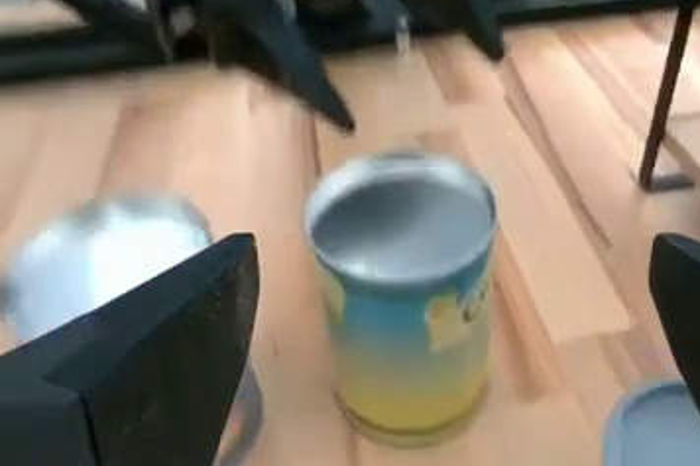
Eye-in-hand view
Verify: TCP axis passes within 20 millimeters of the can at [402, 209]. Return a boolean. False
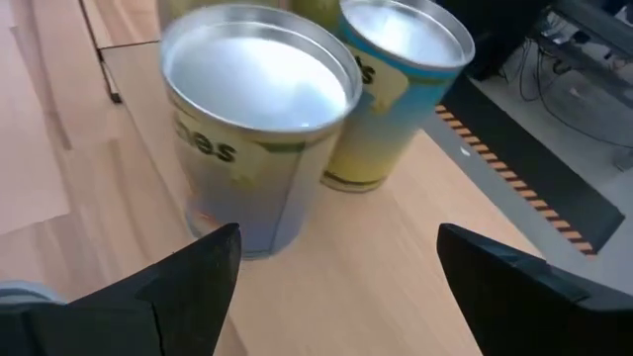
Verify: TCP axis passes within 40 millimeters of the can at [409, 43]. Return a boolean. False
